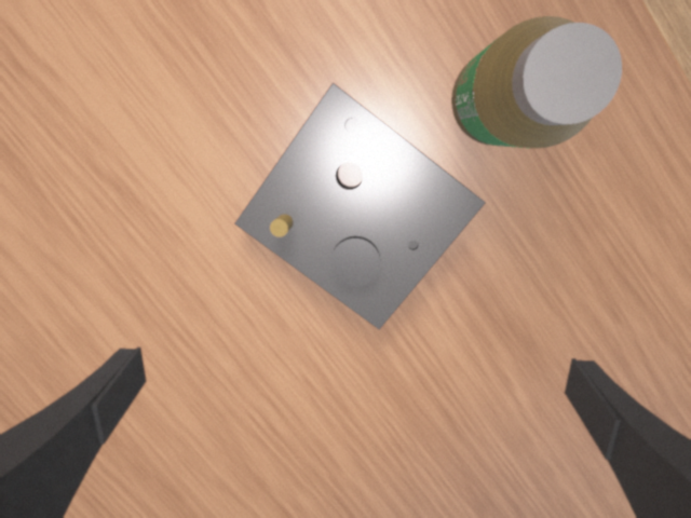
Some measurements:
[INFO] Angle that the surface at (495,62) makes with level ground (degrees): 62°
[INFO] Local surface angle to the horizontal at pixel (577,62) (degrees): 0°
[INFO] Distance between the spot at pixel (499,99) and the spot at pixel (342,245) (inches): 4 in
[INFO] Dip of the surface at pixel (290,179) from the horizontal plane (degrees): 0°
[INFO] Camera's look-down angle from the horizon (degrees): 76°
